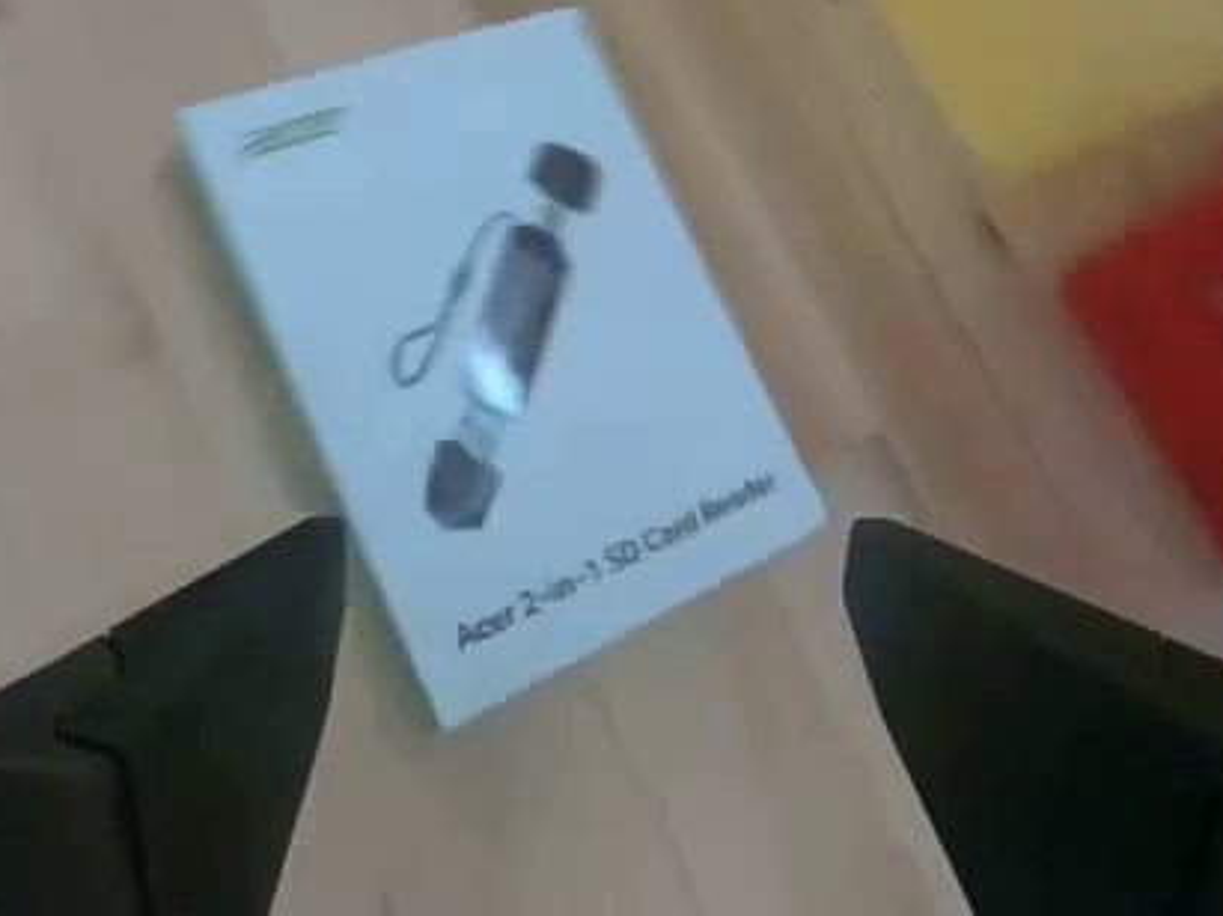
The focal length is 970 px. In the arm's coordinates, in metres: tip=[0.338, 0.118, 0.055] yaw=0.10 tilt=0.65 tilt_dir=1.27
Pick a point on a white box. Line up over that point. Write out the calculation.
White box: at (560, 459)
Where the gripper would land: (476, 567)
Gap right in the image ≈ 0.015 m
Gap up in the image ≈ 0.019 m
Image right, in the arm's axes = (cos(yaw), sin(yaw)) = (cos(0.10), sin(0.10)) = (0.995, 0.100)
Image up, in the arm's axes = (-sin(yaw), cos(yaw)) = (-0.100, 0.995)
Move = gap right × image right + gap up × image up = 0.015 × (0.995, 0.100) + 0.019 × (-0.100, 0.995) = (0.013, 0.020) m
Goal = tip + move = (0.338, 0.118) + (0.013, 0.020) = (0.351, 0.138) m
Distance to move = √(0.013² + 0.020²) = 0.024 m
Lined up before moving (within 0.02 m)? 0.024 ≥ 0.02, so no
